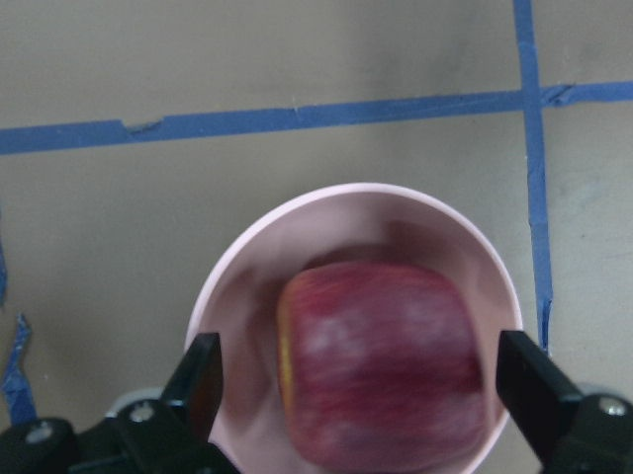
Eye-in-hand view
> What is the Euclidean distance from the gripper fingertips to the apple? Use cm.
1.8 cm
